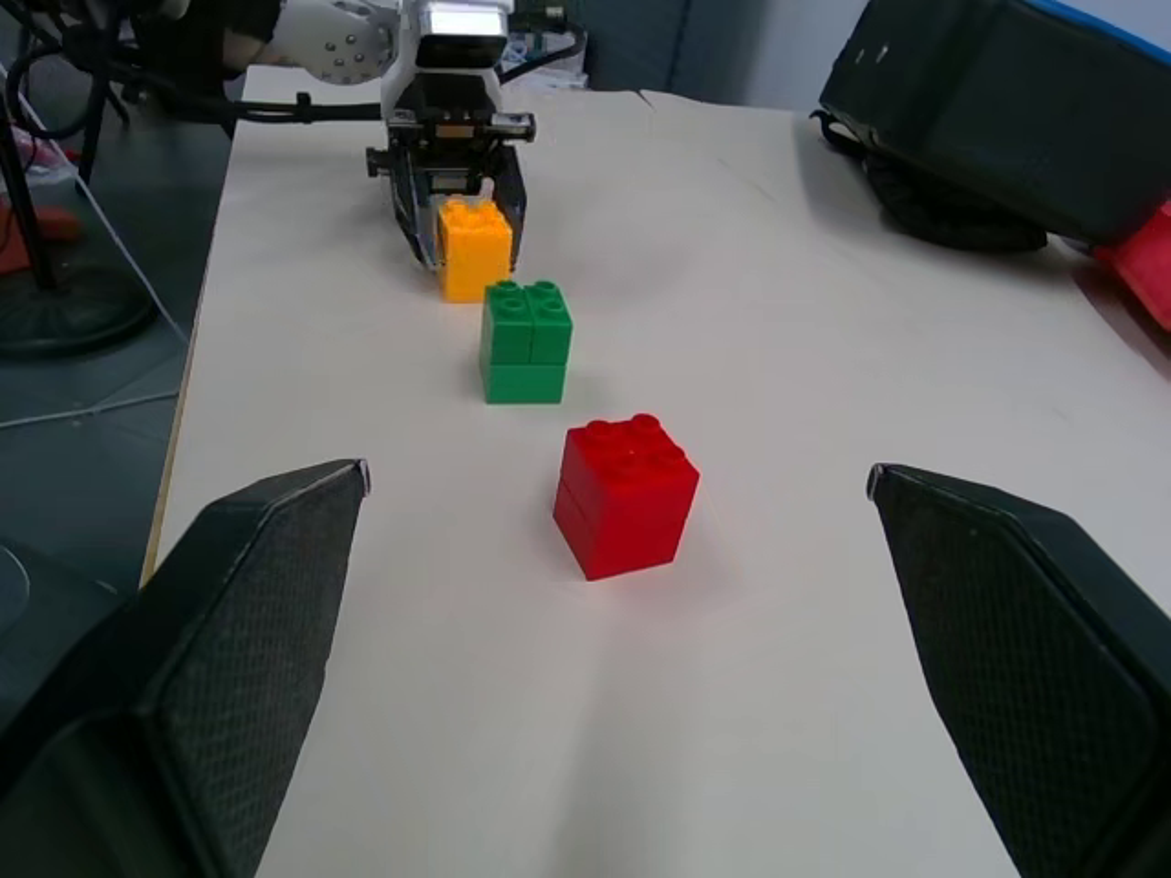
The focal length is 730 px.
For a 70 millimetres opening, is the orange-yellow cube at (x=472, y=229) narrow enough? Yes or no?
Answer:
yes
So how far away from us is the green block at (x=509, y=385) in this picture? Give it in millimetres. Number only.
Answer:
298
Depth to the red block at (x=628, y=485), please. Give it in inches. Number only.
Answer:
8.6
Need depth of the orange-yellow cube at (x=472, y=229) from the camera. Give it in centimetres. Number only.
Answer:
34.6
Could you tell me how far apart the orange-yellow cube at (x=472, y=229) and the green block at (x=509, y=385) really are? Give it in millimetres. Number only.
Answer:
94
